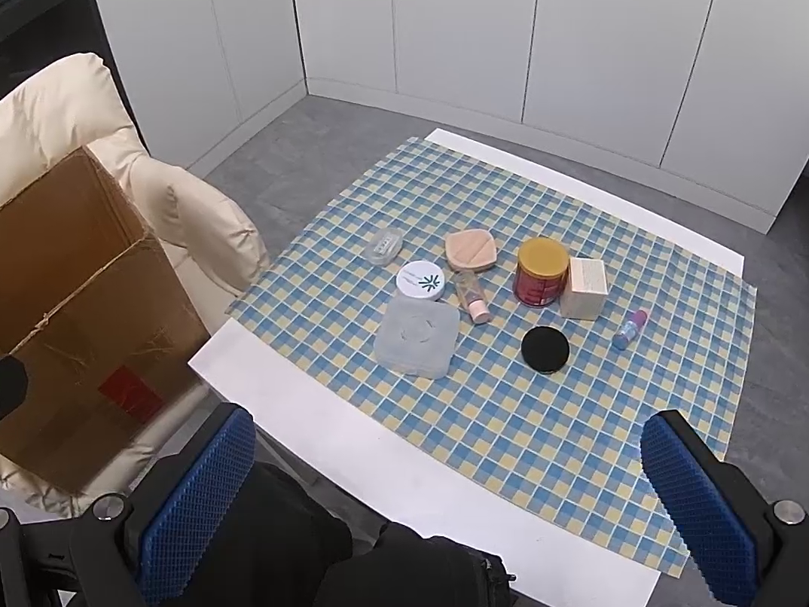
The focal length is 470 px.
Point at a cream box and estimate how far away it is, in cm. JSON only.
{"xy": [584, 288], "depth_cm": 48.6}
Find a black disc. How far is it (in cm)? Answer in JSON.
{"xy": [545, 349], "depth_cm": 48.8}
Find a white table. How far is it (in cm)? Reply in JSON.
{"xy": [308, 398], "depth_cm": 45.4}
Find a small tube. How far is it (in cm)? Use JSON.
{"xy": [471, 303], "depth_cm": 51.1}
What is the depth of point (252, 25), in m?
1.313
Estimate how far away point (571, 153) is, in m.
1.441
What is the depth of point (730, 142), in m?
1.139
